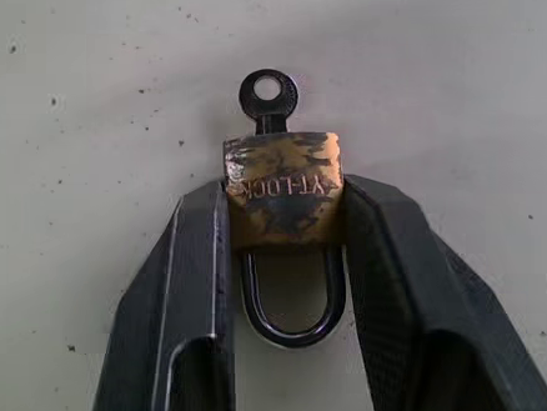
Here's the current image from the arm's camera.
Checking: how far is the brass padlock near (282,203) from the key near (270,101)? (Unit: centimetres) 2.8 centimetres or so.
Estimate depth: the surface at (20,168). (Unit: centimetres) About 11.0 centimetres from the camera.
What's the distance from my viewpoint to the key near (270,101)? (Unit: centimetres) About 11.0 centimetres.
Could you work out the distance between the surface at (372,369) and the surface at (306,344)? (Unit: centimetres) Roughly 1.7 centimetres in a straight line.
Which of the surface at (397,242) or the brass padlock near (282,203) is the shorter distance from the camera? The closer one is the surface at (397,242).
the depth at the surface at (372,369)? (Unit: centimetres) Close to 8.0 centimetres.
